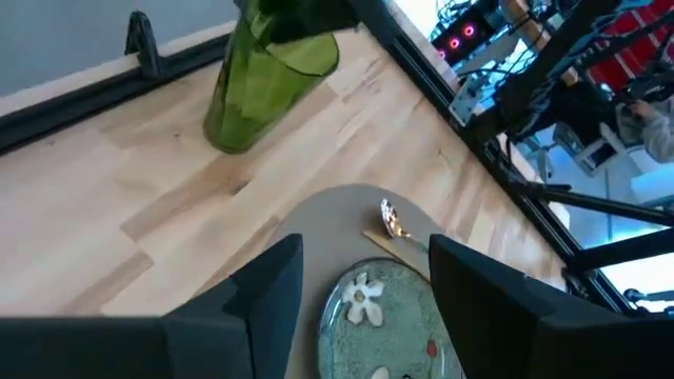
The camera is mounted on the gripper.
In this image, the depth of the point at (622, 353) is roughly 43 millimeters.
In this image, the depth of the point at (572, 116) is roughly 1989 millimeters.
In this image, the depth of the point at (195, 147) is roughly 364 millimeters.
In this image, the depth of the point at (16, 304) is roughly 240 millimeters.
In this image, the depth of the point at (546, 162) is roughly 2300 millimeters.
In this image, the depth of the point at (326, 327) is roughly 345 millimeters.
